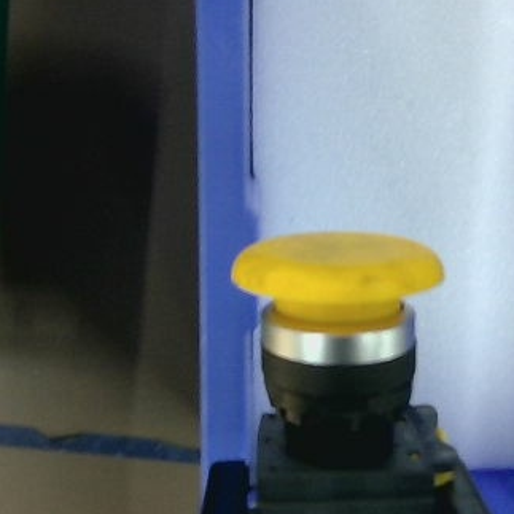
The yellow-capped button, length end to end? Round it.
=> 0.04 metres.
